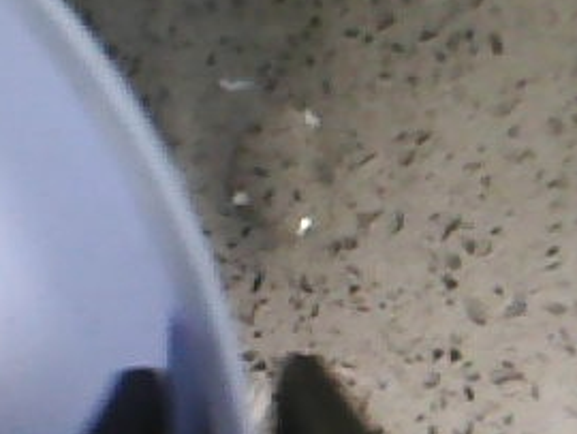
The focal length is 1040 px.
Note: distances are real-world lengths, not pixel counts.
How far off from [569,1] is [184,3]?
0.054m

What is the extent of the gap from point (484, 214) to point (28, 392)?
70 millimetres

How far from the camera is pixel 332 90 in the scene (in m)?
0.151

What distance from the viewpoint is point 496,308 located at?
155 millimetres

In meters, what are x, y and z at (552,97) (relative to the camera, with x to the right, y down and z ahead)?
(0.037, -0.017, 0.150)

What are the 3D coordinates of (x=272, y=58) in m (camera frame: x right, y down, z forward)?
(-0.002, -0.023, 0.151)

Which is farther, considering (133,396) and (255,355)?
(255,355)

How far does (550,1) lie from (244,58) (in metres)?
0.044

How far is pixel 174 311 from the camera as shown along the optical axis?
0.397 ft

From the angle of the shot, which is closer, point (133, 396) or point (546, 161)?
point (133, 396)

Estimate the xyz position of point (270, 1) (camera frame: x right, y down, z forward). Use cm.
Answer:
(-0.3, -3.1, 15.0)

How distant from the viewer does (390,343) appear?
0.156 meters

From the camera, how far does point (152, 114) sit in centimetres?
15.3

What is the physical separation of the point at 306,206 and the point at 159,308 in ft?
0.125

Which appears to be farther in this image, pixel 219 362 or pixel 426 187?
pixel 426 187

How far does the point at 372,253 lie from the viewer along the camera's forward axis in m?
0.154

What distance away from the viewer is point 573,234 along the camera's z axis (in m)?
0.153

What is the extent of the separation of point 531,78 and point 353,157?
27mm

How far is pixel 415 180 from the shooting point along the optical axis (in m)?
0.152

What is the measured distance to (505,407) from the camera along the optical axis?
0.157 meters
